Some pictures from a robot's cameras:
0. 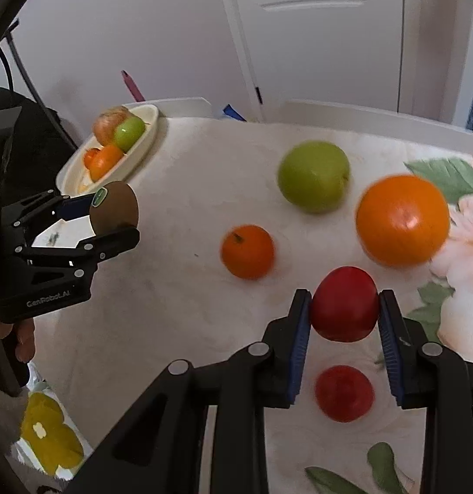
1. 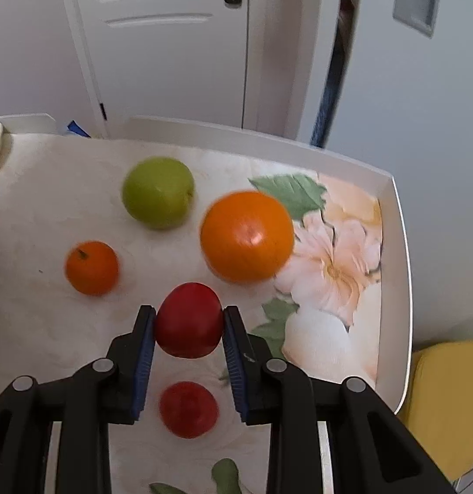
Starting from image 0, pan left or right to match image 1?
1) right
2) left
1
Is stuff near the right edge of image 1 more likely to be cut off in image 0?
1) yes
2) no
1
